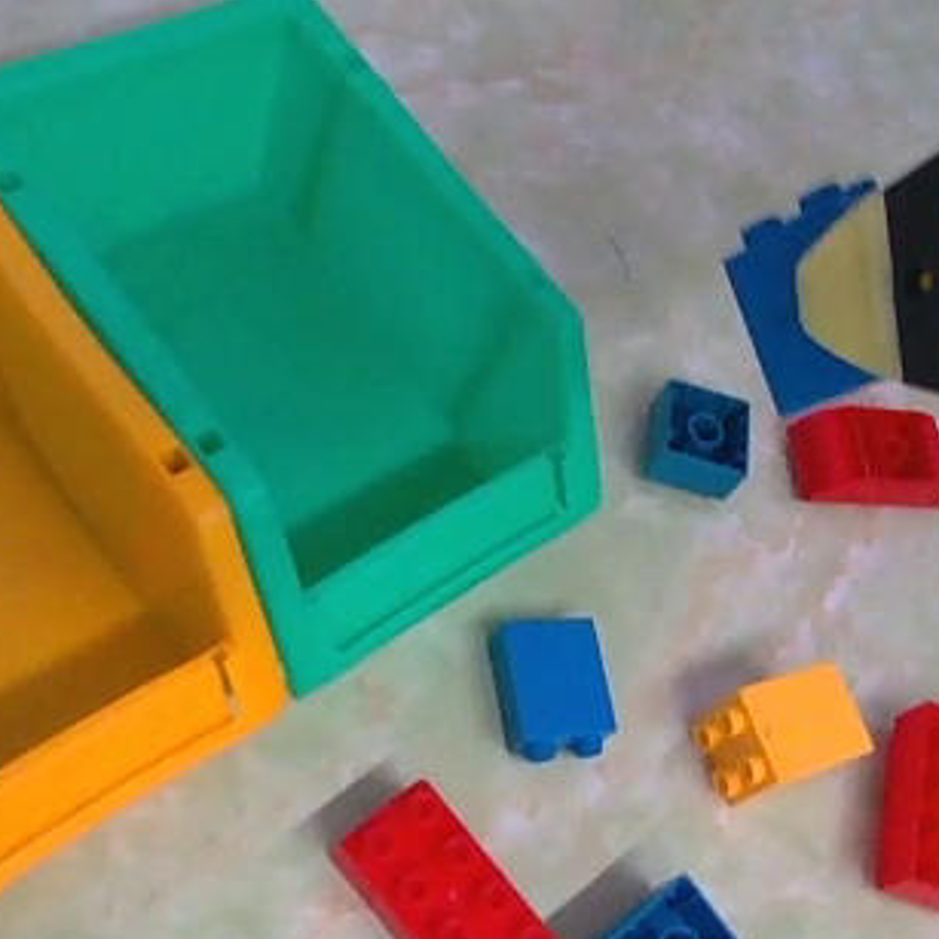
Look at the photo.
Prompt: If the arm must stay on the far side of the red lego seen at (414, 864) from the yellow brick seen at (793, 726), which side of the red lego seen at (414, 864) should it be on, left or right?
(A) right (B) left
Response: (B)

Prompt: Tap the red lego seen at (414, 864) on its left side, camera view. Does the red lego seen at (414, 864) end up farther or closer, relative to the yellow brick seen at (793, 726)?
(A) closer (B) farther
Response: (A)

